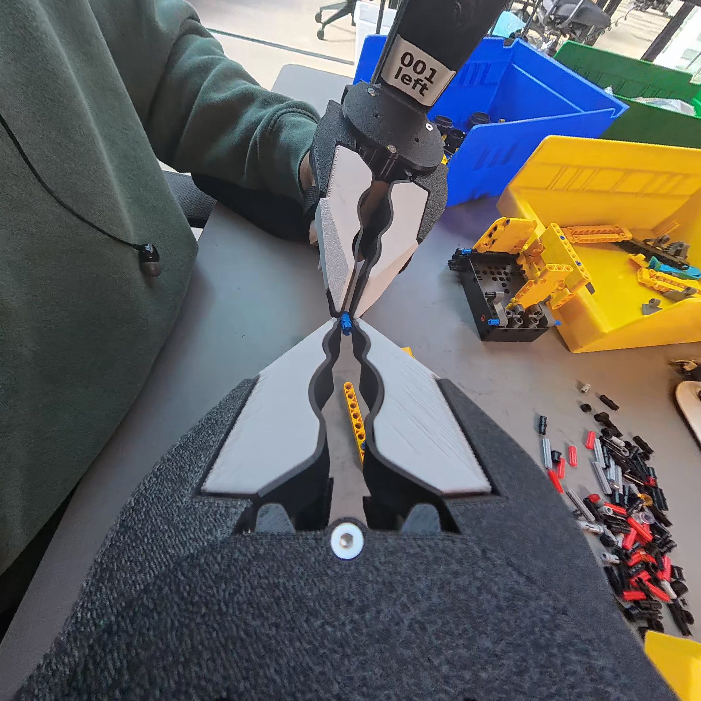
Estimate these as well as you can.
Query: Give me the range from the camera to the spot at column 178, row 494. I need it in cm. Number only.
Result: 6.3
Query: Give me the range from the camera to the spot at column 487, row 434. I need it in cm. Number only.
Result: 7.6
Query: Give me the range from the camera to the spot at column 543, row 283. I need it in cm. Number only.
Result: 24.2
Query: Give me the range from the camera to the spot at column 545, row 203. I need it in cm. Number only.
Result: 36.2
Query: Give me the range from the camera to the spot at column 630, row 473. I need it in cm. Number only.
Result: 24.1
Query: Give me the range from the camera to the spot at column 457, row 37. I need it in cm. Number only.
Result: 15.3
